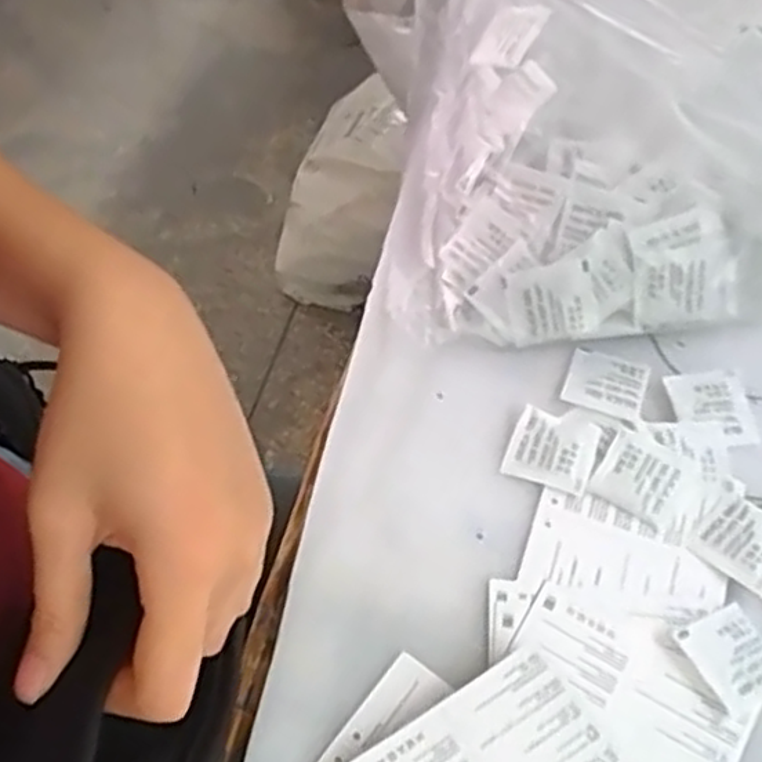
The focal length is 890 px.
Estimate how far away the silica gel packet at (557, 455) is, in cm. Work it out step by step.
Edges: (510, 434), (597, 460)
Physical size ≈ 4.6 cm
Size in the image = √((597 − 510)² + (460 − 434)²) = 91 px
Depth = focal length × physical size ÷ size in the image = 890 × 4.6 ÷ 91 = 45.0 cm
